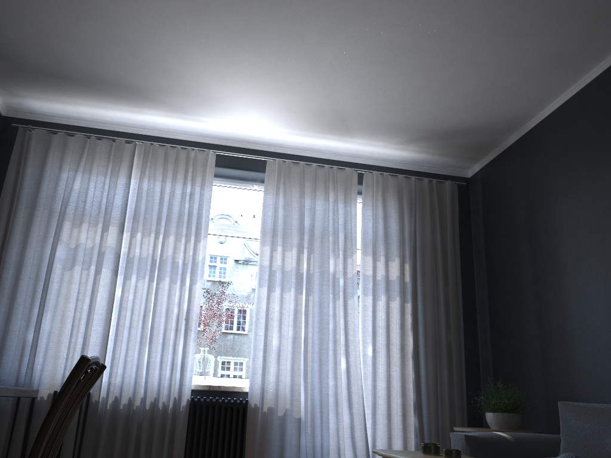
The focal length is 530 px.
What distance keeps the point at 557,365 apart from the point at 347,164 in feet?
8.15

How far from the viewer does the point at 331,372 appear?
422cm

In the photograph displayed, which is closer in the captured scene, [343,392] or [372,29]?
[372,29]

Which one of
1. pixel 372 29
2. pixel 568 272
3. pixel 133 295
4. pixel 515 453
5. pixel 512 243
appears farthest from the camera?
pixel 512 243

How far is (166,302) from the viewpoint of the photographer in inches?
163

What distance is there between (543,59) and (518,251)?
153 cm

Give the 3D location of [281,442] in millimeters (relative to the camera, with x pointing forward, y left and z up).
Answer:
(3975, 177, -1539)

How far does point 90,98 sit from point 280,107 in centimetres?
153

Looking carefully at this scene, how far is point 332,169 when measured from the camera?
4.78 meters

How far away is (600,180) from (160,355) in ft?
11.0

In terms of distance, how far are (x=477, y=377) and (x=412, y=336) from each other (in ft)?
2.55

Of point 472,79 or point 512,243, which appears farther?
point 512,243

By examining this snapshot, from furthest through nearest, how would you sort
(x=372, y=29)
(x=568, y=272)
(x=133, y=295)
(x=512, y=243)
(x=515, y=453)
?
(x=512, y=243) → (x=133, y=295) → (x=568, y=272) → (x=372, y=29) → (x=515, y=453)

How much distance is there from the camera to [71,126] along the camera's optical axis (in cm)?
457

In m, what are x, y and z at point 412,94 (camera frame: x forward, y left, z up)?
(4.03, -0.81, 1.09)

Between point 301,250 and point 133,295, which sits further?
point 301,250

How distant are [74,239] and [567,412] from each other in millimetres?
3625

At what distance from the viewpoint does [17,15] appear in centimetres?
336

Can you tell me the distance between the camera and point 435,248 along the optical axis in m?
4.76

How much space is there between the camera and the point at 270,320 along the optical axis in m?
4.22

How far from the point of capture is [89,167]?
4.31 m

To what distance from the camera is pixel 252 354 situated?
4.16m

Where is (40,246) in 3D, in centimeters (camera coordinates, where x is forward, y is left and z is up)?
(405, 203, -7)
